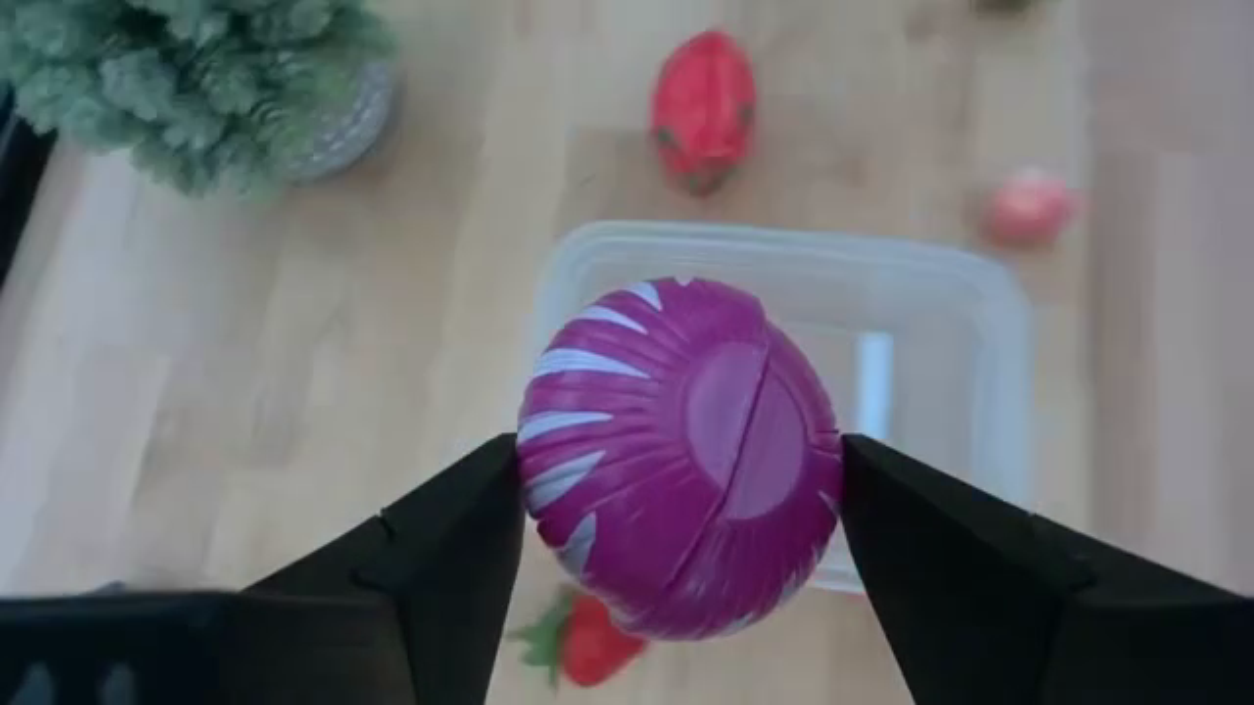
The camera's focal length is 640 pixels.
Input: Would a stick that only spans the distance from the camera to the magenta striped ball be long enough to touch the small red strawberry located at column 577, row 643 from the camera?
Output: no
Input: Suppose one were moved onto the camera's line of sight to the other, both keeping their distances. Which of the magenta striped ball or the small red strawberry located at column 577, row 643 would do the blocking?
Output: the magenta striped ball
